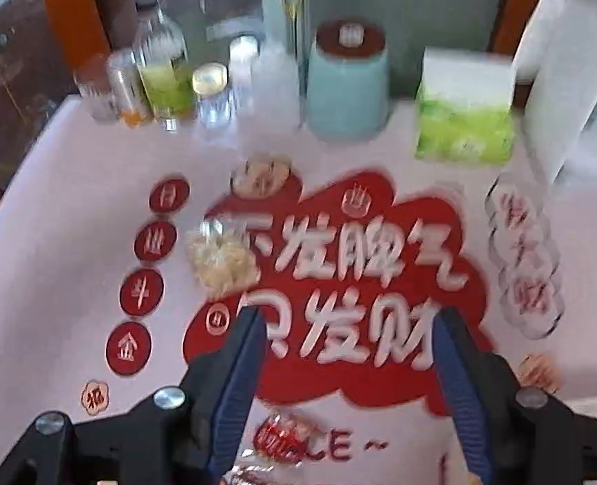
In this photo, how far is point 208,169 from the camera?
1.779ft

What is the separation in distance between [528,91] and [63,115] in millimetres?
751

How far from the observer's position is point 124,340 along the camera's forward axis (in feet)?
1.40

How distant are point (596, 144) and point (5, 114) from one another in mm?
1534

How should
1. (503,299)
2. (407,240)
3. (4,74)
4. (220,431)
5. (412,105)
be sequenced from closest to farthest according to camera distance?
(220,431)
(503,299)
(407,240)
(412,105)
(4,74)

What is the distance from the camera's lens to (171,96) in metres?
0.54

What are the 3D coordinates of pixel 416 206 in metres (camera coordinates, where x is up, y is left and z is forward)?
(0.043, -0.142, 0.494)

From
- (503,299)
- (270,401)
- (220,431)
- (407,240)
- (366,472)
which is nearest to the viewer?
(220,431)

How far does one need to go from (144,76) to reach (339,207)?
31.5cm

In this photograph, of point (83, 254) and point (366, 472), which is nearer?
point (366, 472)

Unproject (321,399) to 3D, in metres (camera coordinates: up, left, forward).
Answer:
(-0.151, -0.019, 0.387)

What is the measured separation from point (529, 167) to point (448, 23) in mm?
236

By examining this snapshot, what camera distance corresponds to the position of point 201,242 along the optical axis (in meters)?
0.46

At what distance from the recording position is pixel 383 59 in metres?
0.46

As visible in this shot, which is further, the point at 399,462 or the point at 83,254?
the point at 83,254

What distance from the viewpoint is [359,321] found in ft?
1.40

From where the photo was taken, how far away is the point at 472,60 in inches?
18.57

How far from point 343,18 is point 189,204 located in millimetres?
327

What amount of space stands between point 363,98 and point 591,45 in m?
0.28

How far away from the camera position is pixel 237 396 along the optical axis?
0.296 feet

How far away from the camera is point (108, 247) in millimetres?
488

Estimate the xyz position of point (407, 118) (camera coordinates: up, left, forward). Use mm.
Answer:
(179, -156, 573)

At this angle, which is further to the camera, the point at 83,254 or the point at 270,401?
the point at 83,254
